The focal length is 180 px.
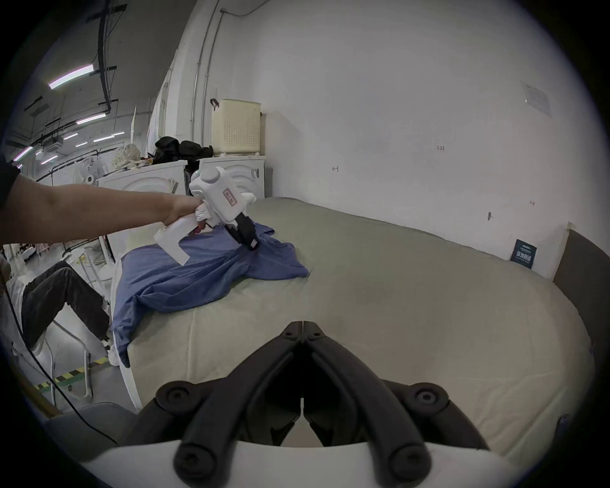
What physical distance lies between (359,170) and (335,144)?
0.811 feet

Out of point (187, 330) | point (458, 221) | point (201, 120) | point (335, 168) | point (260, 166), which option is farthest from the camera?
point (201, 120)

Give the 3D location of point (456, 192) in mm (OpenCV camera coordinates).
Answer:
(786, -270, 697)

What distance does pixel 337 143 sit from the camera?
1049 millimetres

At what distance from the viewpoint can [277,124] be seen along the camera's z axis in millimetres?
1302

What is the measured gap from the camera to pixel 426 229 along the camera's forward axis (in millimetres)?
860

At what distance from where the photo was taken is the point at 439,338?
0.25 metres

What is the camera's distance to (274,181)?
1517 millimetres

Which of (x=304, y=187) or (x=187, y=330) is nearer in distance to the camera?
(x=187, y=330)

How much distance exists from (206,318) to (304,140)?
4.254ft

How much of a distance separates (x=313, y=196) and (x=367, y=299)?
3.461 ft

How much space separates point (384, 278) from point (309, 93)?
134.2 cm

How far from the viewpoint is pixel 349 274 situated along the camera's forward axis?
44.5cm

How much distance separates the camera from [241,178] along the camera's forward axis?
1231 mm

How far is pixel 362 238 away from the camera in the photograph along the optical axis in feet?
2.23

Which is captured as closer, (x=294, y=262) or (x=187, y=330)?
(x=187, y=330)

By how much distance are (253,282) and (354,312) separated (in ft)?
0.77

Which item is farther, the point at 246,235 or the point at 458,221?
the point at 458,221

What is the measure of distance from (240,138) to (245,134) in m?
0.05

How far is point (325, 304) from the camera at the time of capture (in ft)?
1.14

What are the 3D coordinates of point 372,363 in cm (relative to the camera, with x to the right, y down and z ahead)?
(10.2, 18.1, 22.4)

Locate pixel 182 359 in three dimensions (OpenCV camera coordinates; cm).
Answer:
(-19.4, 18.3, 20.5)

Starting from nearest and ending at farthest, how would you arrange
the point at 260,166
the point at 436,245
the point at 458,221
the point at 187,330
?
the point at 187,330
the point at 436,245
the point at 458,221
the point at 260,166
